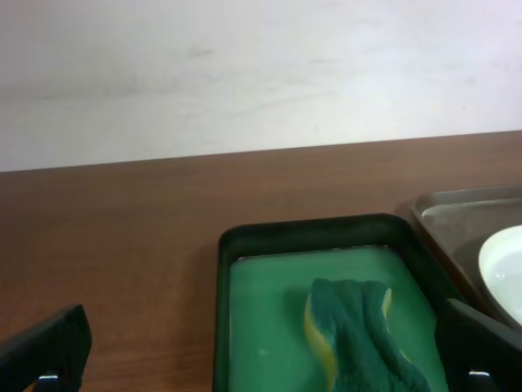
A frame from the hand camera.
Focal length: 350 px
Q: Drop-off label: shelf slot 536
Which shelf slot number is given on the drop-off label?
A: The label gives shelf slot 536.
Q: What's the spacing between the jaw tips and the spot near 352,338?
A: 7.1 in
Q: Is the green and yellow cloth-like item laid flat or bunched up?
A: Bunched up
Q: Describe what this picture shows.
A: A bunched-up green and yellow cloth-like item lies in a green tray with a dark rim on a brown wooden surface, with a grey tray and a white dish partly visible at the right and a black gripper finger on each side.
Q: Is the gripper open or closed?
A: The gripper is open.
